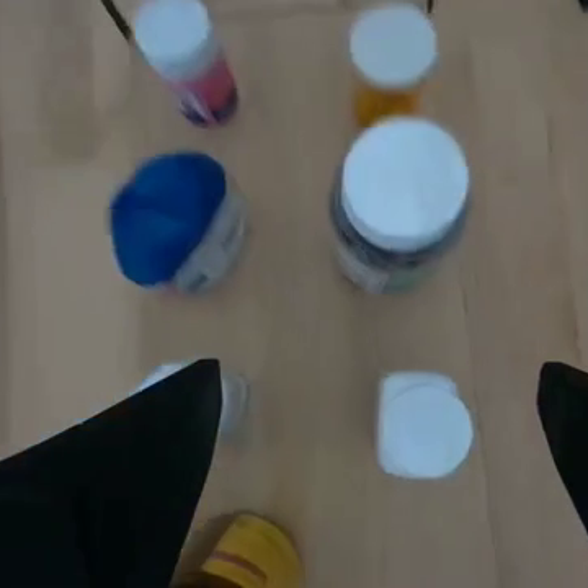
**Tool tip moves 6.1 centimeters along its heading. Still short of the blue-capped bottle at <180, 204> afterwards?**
Yes.

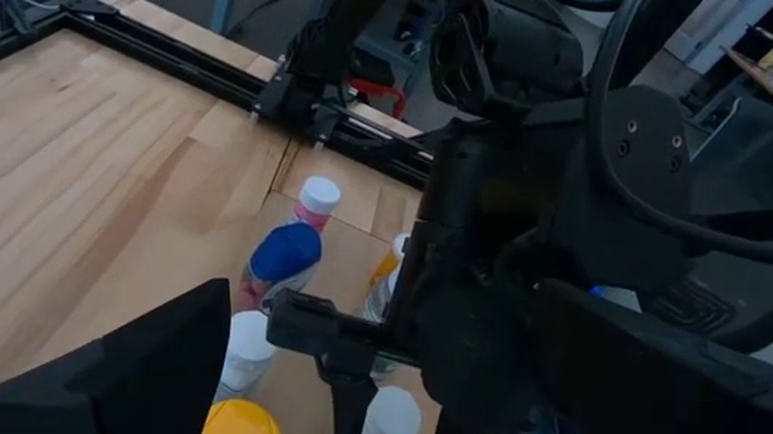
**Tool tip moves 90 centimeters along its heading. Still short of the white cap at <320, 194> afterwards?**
No.

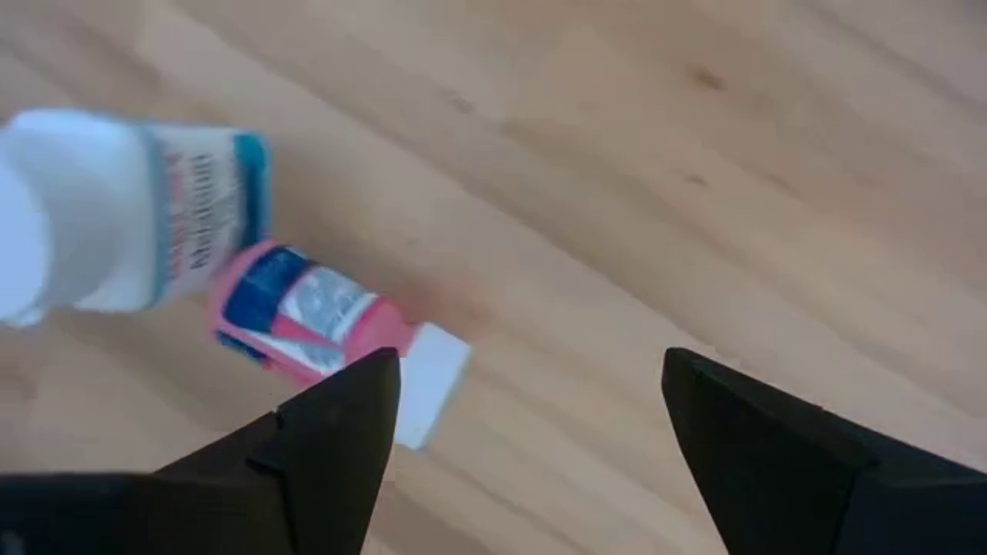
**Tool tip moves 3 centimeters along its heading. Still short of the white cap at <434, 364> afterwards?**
Yes.

